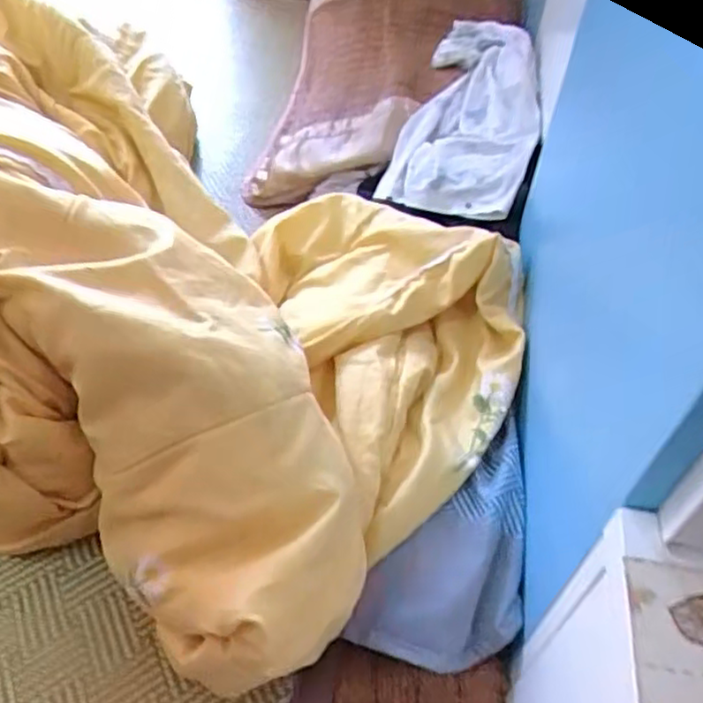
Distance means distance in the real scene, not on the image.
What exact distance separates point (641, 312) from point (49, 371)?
22.05 inches

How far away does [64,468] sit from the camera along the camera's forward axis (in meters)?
0.510

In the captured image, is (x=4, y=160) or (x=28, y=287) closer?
(x=28, y=287)

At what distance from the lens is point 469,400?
58.6 cm

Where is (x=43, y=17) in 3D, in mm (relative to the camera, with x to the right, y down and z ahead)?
(-283, -307, 636)

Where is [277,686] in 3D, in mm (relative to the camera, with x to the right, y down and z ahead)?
(-54, 245, 506)

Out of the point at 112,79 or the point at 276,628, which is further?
the point at 112,79

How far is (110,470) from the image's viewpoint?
480mm

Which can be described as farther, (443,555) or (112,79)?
(112,79)

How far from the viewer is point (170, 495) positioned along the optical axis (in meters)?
0.461

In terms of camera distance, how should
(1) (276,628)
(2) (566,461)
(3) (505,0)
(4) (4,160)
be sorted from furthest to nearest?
(3) (505,0) → (2) (566,461) → (4) (4,160) → (1) (276,628)

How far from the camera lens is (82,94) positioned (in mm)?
645

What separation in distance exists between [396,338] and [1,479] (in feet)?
1.072

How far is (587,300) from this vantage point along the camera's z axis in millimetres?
703

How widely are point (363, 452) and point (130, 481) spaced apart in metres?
0.174

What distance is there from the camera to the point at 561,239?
2.243 feet

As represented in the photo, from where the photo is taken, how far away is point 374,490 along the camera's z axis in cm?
52.6

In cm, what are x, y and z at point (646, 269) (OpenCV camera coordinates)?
(29.9, -8.3, 70.0)

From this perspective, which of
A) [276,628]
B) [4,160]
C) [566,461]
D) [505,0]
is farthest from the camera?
[505,0]

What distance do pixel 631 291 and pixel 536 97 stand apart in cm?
28.3

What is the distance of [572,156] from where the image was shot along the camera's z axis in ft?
2.133

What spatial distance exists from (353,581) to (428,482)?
0.109 m

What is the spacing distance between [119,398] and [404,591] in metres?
0.248
